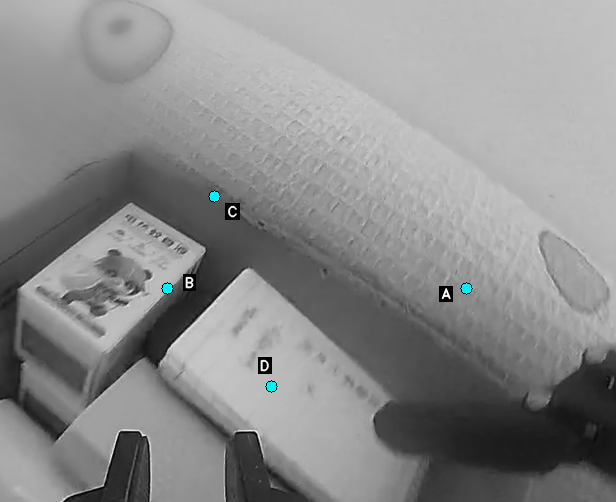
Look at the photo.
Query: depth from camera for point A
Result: 25.8 centimeters, roughly.
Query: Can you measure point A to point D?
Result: I'd say 10.3 centimeters.
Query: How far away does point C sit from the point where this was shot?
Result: Around 26.4 centimeters.
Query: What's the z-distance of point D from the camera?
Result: 23.9 centimeters.
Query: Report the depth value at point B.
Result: Depth: 24.0 centimeters.
